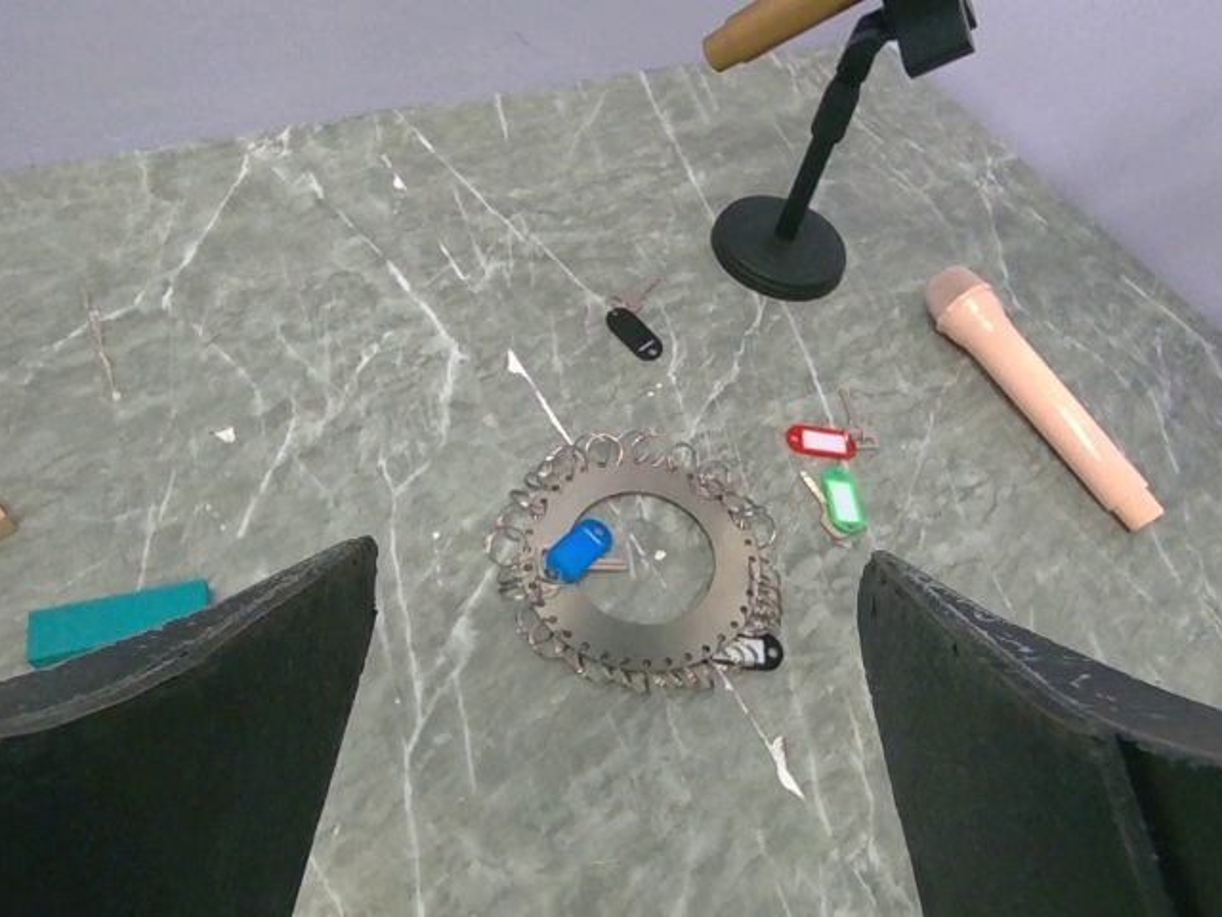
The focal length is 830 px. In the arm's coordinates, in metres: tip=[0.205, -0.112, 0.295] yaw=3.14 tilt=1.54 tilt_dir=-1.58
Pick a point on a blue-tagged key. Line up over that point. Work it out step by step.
Blue-tagged key: pixel (581, 549)
Where the gripper would land: (508, 876)
Error right in the picture ≈ 0.022 m
Error up in the picture ≈ 0.167 m
Picture right, in the arm's axes = (cos(yaw), sin(yaw)) = (cos(3.14), sin(3.14)) = (-1.000, 0.002)
Picture up, in the arm's axes = (-sin(yaw), cos(yaw)) = (-0.002, -1.000)
Move = error right · picture right + error up · picture up = 0.022 · (-1.000, 0.002) + 0.167 · (-0.002, -1.000) = (-0.022, -0.167) m
New position = tip + move = (0.205, -0.112) + (-0.022, -0.167) = (0.183, -0.279) m
Length of the move = √((-0.022)² + (-0.167)²) = 0.168 m
Lined up before the move (within 0.02 m)? 0.168 ≥ 0.02, so no
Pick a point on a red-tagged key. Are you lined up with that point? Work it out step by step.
Red-tagged key: pixel (816, 440)
Where the gripper would land: (508, 876)
Error right in the picture ≈ 0.175 m
Error up in the picture ≈ 0.273 m
Picture right, in the arm's axes = (cos(yaw), sin(yaw)) = (cos(3.14), sin(3.14)) = (-1.000, 0.002)
Picture up, in the arm's axes = (-sin(yaw), cos(yaw)) = (-0.002, -1.000)
Move = error right · picture right + error up · picture up = 0.175 · (-1.000, 0.002) + 0.273 · (-0.002, -1.000) = (-0.176, -0.273) m
New position = tip + move = (0.205, -0.112) + (-0.176, -0.273) = (0.029, -0.385) m
Length of the move = √((-0.176)² + (-0.273)²) = 0.325 m
Lined up (within 0.02 m)? 0.325 ≥ 0.02, so no
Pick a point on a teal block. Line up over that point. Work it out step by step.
Teal block: pixel (69, 629)
Where the gripper would land: (508, 876)
Error right in the picture ≈ -0.217 m
Error up in the picture ≈ 0.093 m
Picture right, in the arm's axes = (cos(yaw), sin(yaw)) = (cos(3.14), sin(3.14)) = (-1.000, 0.002)
Picture up, in the arm's axes = (-sin(yaw), cos(yaw)) = (-0.002, -1.000)
Move = error right · picture right + error up · picture up = -0.217 · (-1.000, 0.002) + 0.093 · (-0.002, -1.000) = (0.217, -0.093) m
New position = tip + move = (0.205, -0.112) + (0.217, -0.093) = (0.422, -0.205) m
Length of the move = √(0.217² + (-0.093)²) = 0.236 m
Lined up before the move (within 0.02 m)? 0.236 ≥ 0.02, so no
